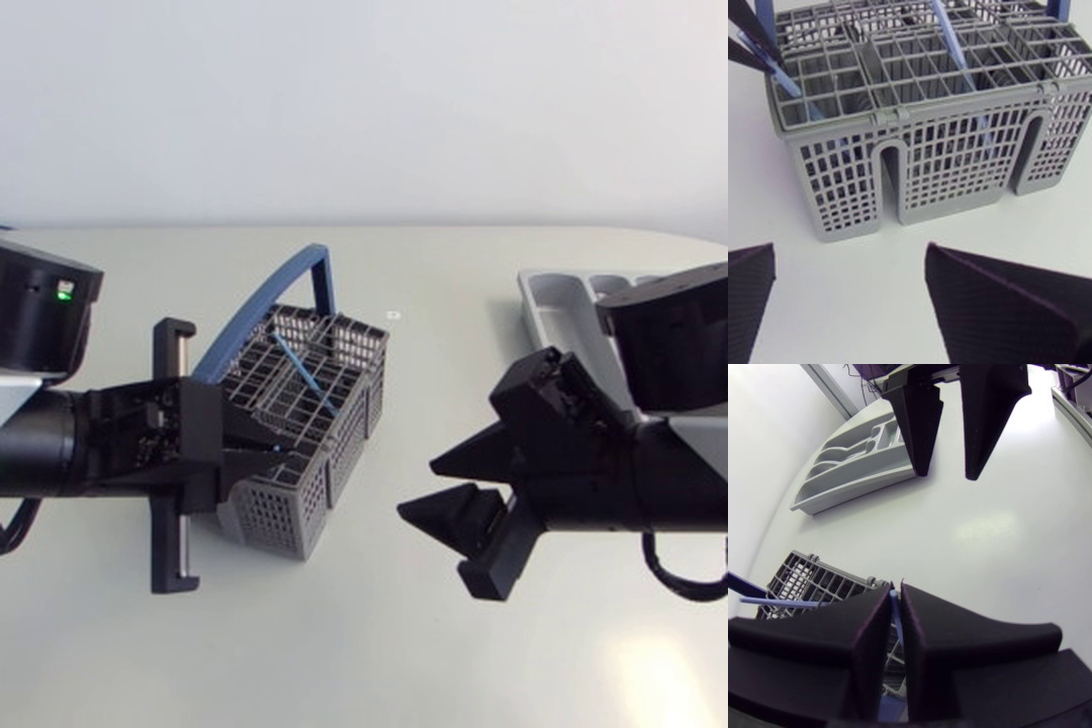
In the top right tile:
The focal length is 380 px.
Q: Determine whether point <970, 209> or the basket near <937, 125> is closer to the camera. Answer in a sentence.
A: For point <970, 209> versus the basket near <937, 125>, closer to the camera is the basket near <937, 125>.
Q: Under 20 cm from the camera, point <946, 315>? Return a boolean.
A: True
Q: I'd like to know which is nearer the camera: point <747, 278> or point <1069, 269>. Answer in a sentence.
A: Checking point <747, 278> against point <1069, 269>, the one with less depth is point <747, 278>.
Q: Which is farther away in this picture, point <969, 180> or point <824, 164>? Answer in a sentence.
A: Of the pair point <969, 180> and point <824, 164>, the one farther out is point <969, 180>.
